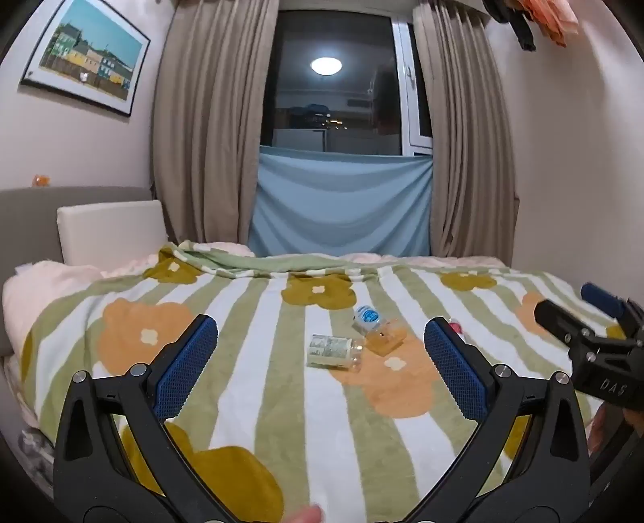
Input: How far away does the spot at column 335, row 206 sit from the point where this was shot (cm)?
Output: 122.8
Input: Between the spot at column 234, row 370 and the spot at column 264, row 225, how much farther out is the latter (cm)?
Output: 81.3
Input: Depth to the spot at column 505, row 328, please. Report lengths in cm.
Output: 45.4
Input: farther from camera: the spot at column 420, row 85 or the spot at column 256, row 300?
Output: spot at column 420, row 85
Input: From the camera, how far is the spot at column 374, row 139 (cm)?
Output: 128.0
